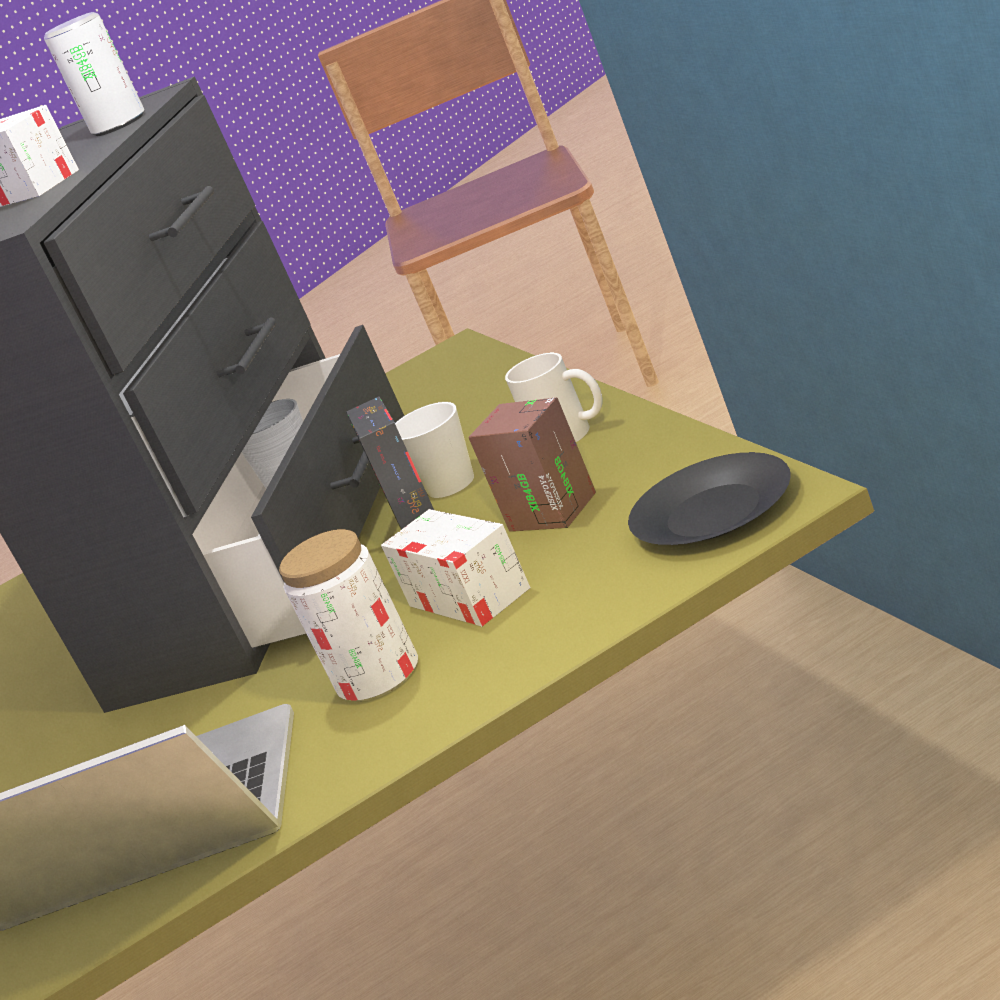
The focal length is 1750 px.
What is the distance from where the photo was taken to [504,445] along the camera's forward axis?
183.0cm

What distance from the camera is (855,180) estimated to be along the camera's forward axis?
82.67 inches

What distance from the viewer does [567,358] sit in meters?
4.059

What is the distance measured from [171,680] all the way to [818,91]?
39.96 inches

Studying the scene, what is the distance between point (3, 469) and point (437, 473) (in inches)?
19.88

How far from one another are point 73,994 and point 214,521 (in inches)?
28.70

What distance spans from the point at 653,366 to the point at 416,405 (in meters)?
1.556

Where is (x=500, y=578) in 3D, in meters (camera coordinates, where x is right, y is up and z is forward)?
(0.001, -0.078, 1.741)

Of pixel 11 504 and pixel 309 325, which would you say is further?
pixel 309 325

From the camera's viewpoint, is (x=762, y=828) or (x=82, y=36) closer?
(x=82, y=36)

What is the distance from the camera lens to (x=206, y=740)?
172.0 centimetres

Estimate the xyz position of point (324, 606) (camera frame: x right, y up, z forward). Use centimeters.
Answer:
(-16.5, -10.0, 163.9)

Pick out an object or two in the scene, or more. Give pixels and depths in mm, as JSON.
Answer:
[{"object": "box", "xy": [390, 461], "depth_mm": 1839}, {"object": "can", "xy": [94, 74], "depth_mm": 1923}]

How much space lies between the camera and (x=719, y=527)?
1719mm

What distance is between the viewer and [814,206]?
2.215m

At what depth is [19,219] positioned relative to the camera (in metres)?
1.697

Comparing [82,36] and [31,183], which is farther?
[82,36]

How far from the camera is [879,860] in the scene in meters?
2.171
